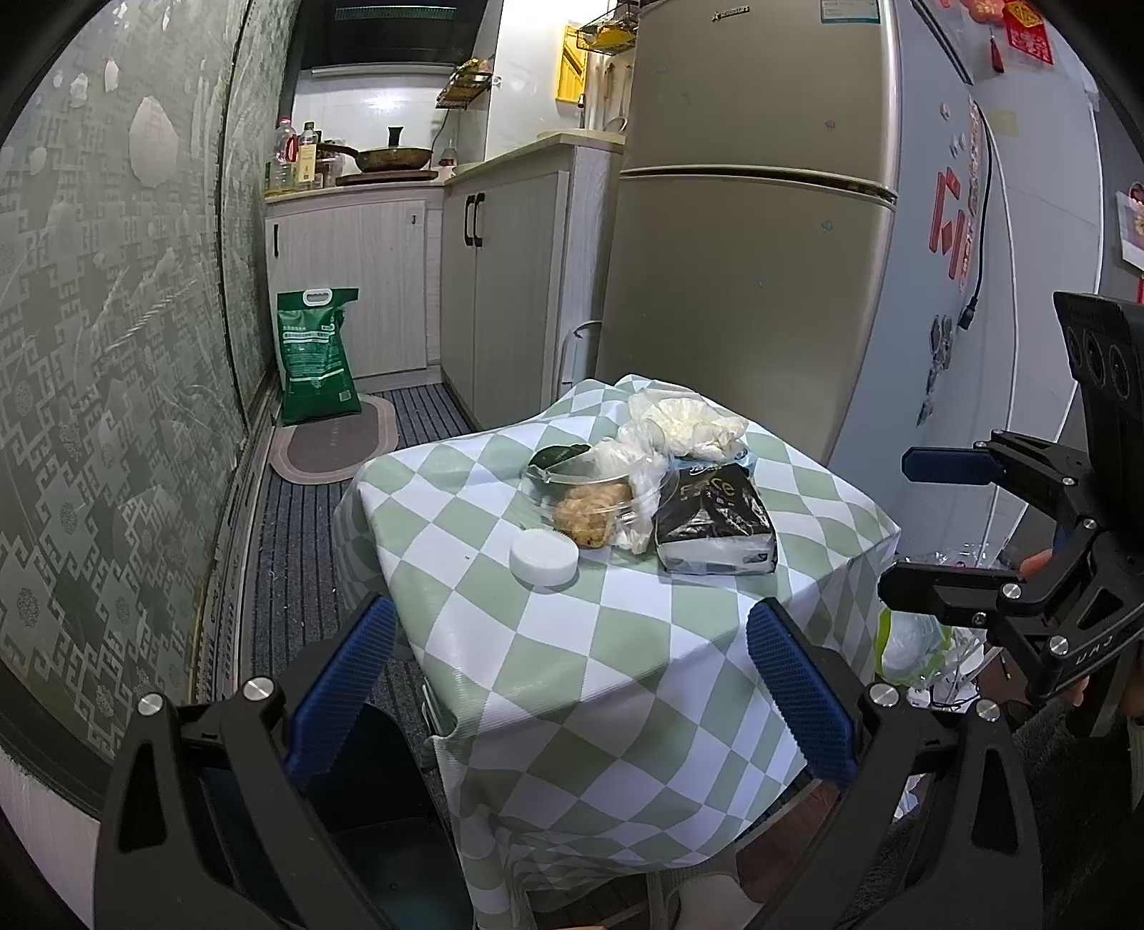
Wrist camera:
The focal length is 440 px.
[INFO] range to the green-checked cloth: 13.9 centimeters
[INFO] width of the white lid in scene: 3.0 centimeters
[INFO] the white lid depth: 18.8 centimeters
